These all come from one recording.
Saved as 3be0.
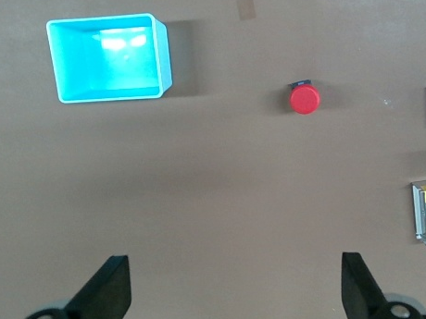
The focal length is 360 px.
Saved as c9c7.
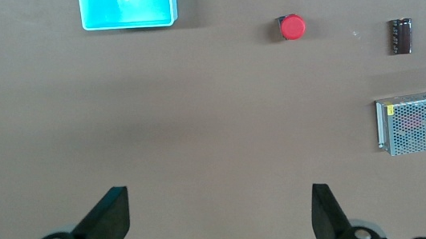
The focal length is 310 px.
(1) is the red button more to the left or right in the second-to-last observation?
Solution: right
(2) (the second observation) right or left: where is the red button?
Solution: right
